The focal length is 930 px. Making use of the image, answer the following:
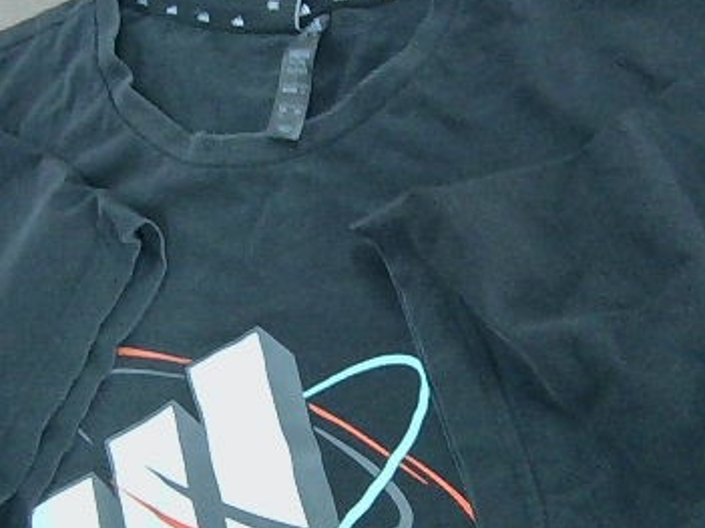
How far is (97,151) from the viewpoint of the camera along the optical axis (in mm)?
462

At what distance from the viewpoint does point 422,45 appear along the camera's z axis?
40.9 centimetres

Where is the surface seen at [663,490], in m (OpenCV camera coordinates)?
(0.103, 0.075, 0.307)

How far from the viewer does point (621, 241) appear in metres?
0.336

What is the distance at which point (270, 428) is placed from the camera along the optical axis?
382mm

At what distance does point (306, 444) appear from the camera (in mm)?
374

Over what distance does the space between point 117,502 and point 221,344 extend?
0.083m

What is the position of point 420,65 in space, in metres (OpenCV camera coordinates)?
(0.029, -0.086, 0.407)

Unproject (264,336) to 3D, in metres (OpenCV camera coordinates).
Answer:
(-0.038, 0.031, 0.396)

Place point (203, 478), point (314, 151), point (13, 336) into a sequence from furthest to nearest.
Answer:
point (13, 336) → point (314, 151) → point (203, 478)

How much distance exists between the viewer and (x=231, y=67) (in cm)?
44.6

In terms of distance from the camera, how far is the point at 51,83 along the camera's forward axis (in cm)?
48.8

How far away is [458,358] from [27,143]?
0.862 feet

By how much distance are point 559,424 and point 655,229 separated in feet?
0.253

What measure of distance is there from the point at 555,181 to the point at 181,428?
0.187 m

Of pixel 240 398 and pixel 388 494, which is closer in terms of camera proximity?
pixel 388 494

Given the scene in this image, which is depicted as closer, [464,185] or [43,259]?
[464,185]

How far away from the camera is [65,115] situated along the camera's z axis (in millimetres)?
479

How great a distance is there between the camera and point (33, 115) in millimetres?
487

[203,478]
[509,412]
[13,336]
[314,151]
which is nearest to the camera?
[509,412]

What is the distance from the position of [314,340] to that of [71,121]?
18.8 cm

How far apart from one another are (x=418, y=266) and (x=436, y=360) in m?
0.039

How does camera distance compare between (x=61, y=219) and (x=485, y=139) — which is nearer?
(x=485, y=139)
